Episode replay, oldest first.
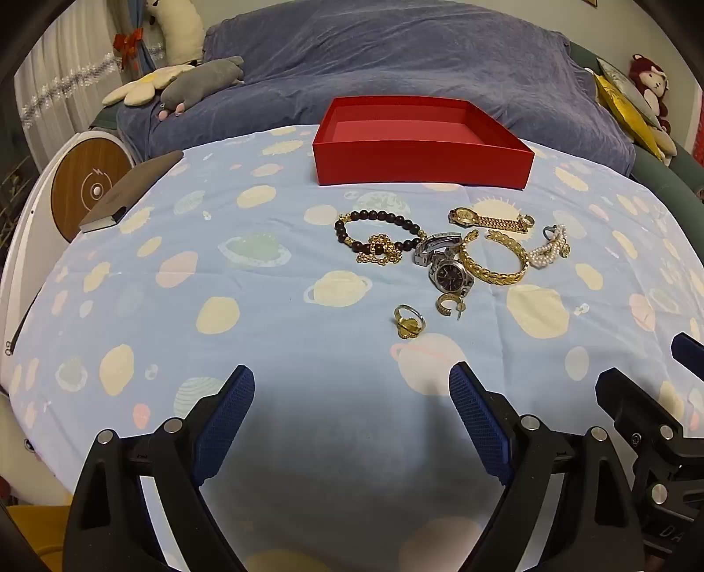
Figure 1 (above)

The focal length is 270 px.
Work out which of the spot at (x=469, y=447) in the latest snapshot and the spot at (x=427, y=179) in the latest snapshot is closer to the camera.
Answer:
Pretty sure it's the spot at (x=469, y=447) in the latest snapshot.
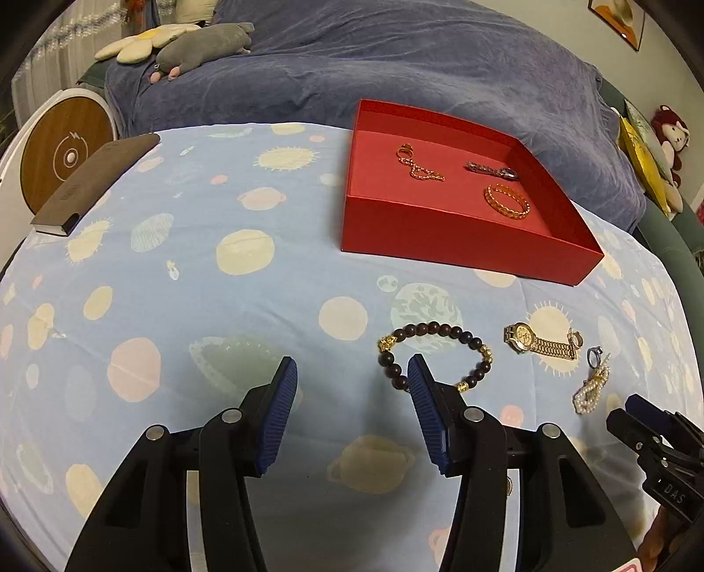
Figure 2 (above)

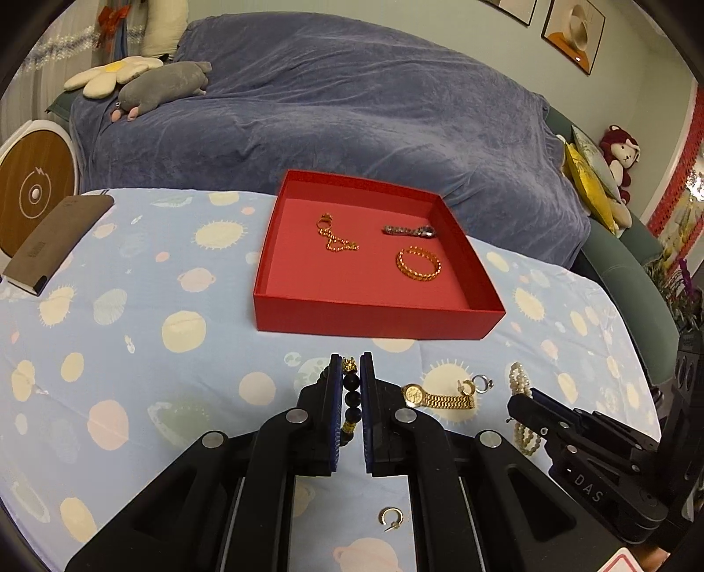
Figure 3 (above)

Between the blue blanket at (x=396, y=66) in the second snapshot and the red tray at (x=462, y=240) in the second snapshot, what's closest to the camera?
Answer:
The nearer one is the red tray.
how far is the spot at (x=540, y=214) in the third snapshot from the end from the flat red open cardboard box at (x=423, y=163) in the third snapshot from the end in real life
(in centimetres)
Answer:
Roughly 13.9 centimetres.
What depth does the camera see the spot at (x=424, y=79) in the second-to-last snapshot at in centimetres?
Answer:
About 61.0 centimetres from the camera.
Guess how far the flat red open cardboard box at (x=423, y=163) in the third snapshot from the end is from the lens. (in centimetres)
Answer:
Depth: 24.8 centimetres.
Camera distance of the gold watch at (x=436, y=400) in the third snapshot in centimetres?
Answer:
About 22.7 centimetres from the camera.
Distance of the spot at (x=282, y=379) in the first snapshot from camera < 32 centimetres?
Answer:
yes
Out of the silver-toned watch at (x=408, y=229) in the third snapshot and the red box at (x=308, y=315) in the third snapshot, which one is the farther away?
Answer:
The silver-toned watch, I'd say.
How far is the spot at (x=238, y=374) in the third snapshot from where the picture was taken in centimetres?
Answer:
Looks like 20.2 centimetres.
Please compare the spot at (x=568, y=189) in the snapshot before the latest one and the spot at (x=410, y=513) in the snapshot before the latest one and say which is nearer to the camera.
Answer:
Closer: the spot at (x=410, y=513) in the snapshot before the latest one
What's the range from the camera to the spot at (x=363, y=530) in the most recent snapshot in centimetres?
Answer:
About 14.1 centimetres.
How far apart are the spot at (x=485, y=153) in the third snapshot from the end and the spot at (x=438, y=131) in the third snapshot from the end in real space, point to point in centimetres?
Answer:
About 18.3 centimetres, straight-line.
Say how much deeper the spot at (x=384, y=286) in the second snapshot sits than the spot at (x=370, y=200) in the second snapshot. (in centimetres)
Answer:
Looks like 2.5 centimetres.
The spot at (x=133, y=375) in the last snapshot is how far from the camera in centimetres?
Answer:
It's about 16.9 centimetres away.
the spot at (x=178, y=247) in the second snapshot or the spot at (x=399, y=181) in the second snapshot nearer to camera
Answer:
the spot at (x=178, y=247) in the second snapshot
